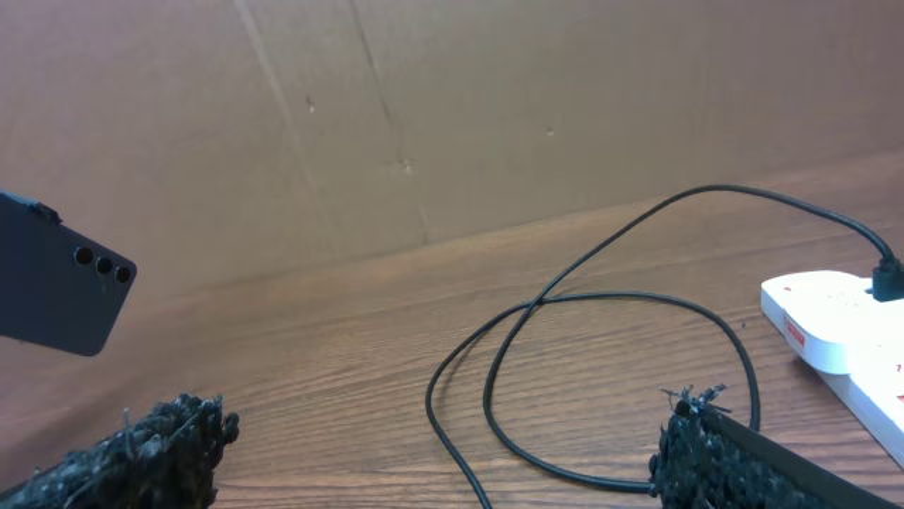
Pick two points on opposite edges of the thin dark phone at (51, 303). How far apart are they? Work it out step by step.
Actual size ≈ 7.6 cm
Edge pixels: (42, 344), (69, 230)
Apparent size = √((69 - 42)² + (344 - 230)²) = 117 px
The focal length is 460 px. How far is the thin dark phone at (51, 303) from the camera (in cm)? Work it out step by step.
Distance = focal length · actual size / apparent size = 460 · 7.6 / 117 = 29.9 cm
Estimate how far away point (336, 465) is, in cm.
34.0
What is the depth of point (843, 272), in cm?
36.5
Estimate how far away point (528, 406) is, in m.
0.34
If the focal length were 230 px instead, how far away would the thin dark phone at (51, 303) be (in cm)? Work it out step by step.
Distance = focal length · actual size / apparent size = 230 · 7.6 / 117 = 14.9 cm
